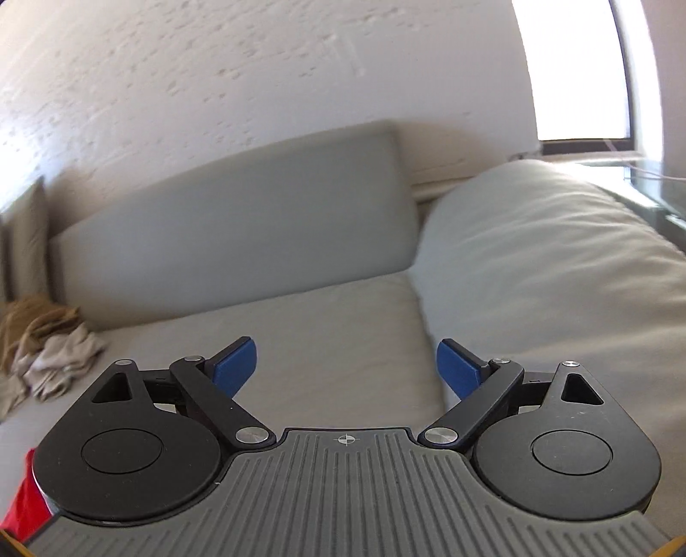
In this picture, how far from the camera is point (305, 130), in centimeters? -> around 56.8 cm
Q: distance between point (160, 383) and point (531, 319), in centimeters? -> around 25.4 cm
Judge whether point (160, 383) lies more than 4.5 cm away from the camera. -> yes
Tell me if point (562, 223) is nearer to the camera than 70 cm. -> yes
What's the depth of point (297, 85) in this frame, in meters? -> around 0.528 m
